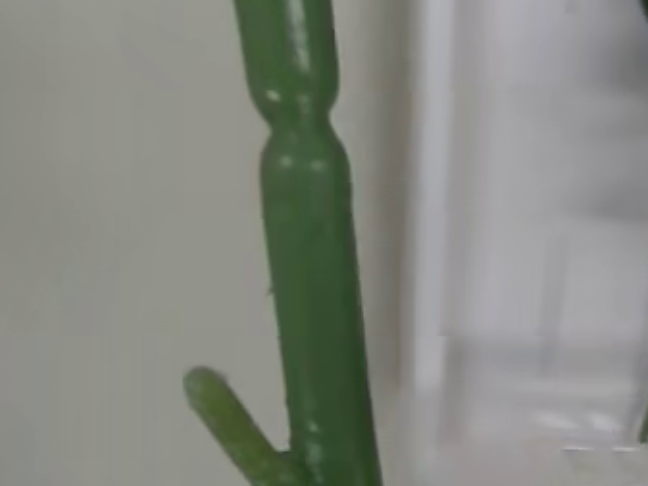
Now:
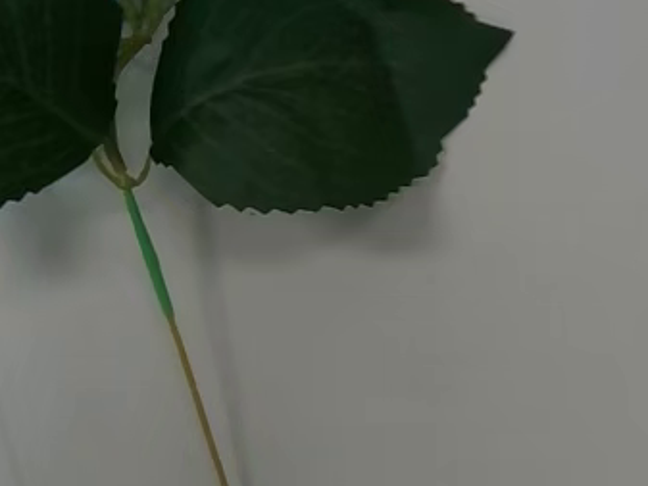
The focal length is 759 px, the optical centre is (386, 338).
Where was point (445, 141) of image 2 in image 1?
out of view
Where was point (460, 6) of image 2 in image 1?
out of view
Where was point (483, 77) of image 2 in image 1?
out of view
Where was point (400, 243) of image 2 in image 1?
out of view
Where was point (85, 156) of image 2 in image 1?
out of view
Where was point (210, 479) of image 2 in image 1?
out of view
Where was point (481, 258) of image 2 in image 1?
out of view
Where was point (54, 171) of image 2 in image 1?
out of view
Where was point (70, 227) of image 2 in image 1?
out of view
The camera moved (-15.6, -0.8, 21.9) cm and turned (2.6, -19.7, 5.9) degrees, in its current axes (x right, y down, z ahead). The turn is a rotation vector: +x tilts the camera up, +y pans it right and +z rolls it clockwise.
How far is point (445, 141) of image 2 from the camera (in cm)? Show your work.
Same point in image 1: out of view, so can't triangulate
Depth by eye ~ 23.1 cm
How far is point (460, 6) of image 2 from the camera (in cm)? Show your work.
Same point in image 1: out of view, so can't triangulate
Depth by eye ~ 21.9 cm
